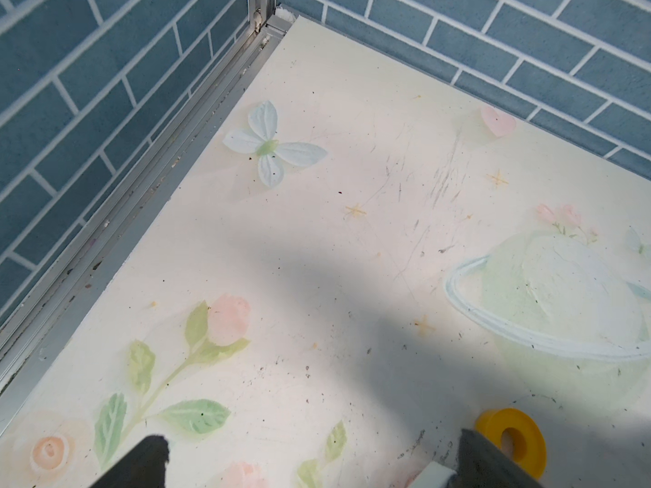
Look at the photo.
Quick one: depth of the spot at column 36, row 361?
roughly 24.0 cm
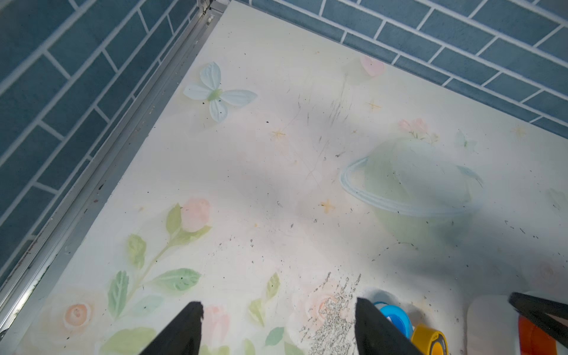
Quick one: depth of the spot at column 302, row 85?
roughly 37.3 cm
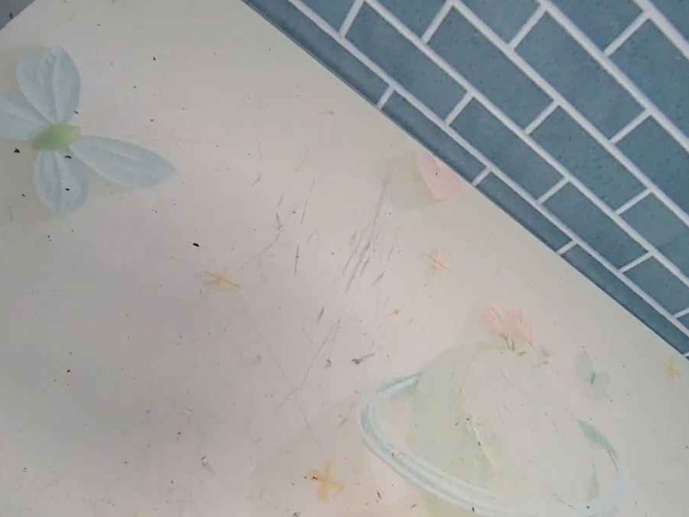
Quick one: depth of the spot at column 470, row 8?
roughly 48.3 cm
